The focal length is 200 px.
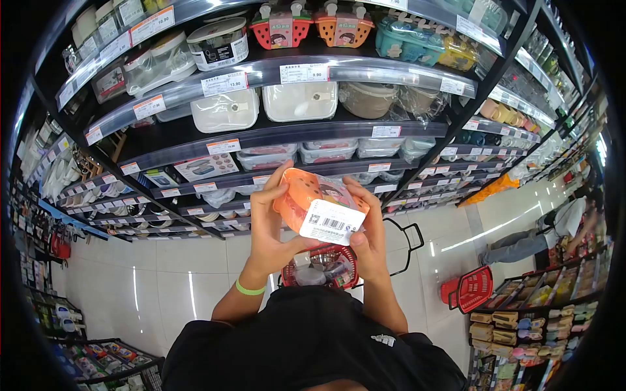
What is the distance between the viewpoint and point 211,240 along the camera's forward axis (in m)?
1.41

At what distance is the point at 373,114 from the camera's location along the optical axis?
52.0 cm

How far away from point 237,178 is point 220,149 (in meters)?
0.23

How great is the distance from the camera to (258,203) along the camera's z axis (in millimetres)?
247

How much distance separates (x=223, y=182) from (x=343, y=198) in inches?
23.39

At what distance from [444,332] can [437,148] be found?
5.732 ft

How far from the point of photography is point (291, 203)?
24.1 centimetres

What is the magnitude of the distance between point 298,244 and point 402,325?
31.8 centimetres

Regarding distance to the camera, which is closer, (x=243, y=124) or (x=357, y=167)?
(x=243, y=124)

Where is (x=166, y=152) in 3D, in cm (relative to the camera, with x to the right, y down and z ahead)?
(-48.5, -12.4, 51.3)

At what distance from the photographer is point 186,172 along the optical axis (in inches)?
24.05

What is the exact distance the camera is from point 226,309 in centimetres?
32.0

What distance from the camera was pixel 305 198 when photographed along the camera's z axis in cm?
22.6

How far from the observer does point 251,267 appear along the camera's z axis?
0.28 m

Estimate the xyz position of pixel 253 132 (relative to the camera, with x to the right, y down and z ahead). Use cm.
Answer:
(-16.0, -15.0, 49.2)

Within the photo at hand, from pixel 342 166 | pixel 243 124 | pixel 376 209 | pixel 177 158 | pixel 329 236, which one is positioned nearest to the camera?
pixel 329 236

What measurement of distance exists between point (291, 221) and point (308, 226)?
0.86 inches

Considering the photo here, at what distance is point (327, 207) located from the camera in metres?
0.22

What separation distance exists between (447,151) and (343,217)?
0.74m

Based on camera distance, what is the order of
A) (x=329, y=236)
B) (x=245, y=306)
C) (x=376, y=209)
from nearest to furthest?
(x=329, y=236)
(x=376, y=209)
(x=245, y=306)

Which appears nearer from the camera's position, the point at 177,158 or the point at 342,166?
the point at 177,158

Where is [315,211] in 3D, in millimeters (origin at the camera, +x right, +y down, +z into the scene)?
(1, 23, 220)
